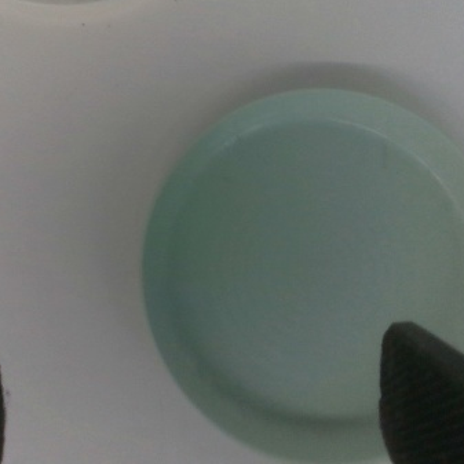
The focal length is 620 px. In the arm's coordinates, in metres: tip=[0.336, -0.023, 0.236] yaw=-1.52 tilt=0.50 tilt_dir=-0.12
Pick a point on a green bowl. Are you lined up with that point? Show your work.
Green bowl: at (190, 343)
Spot straight below the gripper: (153, 330)
Offset right in the picture ≈ 0.019 m
Offset up in the picture ≈ -0.008 m
Picture right, in the arm's axes = (cos(yaw), sin(yaw)) = (cos(-1.52), sin(-1.52)) = (0.051, -0.999)
Picture up, in the arm's axes = (-sin(yaw), cos(yaw)) = (0.999, 0.051)
Move = offset right * picture right + offset up * picture up = 0.019 * (0.051, -0.999) + (-0.008) * (0.999, 0.051) = (-0.007, -0.019) m
Target = tip + move = (0.336, -0.023) + (-0.007, -0.019) = (0.329, -0.042) m
Distance to move = sqrt((-0.007)^2 + (-0.019)^2) = 0.02025 m
Lined up (within 0.02 m)? 0.02025 >= 0.02, so no
